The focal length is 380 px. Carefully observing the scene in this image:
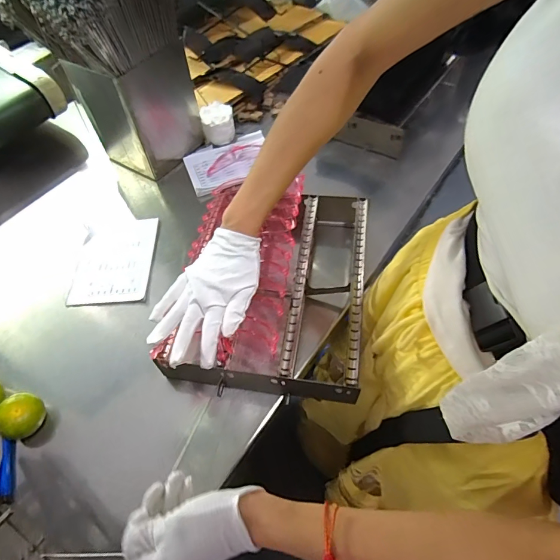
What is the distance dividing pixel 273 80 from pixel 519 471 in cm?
89.2

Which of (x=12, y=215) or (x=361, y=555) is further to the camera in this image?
(x=12, y=215)

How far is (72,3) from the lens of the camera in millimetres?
469

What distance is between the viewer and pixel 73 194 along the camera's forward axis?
0.762 meters

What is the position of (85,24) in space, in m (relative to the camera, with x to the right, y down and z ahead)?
(-0.258, -0.337, 0.487)

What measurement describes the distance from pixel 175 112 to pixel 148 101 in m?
0.079

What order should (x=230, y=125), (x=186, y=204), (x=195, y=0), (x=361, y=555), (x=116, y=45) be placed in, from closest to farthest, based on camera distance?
(x=361, y=555) < (x=116, y=45) < (x=186, y=204) < (x=230, y=125) < (x=195, y=0)

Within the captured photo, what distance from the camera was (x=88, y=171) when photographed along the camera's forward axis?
0.807m

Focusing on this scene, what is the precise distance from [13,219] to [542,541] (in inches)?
34.15

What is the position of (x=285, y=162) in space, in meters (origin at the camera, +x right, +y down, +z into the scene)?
(0.005, -0.129, 0.416)

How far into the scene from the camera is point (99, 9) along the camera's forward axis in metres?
0.493

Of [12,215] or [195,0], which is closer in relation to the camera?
[12,215]

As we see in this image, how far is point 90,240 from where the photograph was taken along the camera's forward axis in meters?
0.653

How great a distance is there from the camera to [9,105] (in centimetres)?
74.0

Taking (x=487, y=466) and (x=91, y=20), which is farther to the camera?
(x=91, y=20)

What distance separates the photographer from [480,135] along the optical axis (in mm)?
234

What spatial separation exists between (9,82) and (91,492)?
815 millimetres

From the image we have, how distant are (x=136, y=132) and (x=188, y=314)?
1.352 ft

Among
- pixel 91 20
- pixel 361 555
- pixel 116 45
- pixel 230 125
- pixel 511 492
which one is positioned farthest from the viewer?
pixel 230 125

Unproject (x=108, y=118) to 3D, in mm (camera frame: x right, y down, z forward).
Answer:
(-331, -311, 711)

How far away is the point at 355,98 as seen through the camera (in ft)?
1.308

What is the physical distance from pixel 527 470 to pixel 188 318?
336 mm

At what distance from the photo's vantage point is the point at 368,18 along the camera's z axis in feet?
1.168
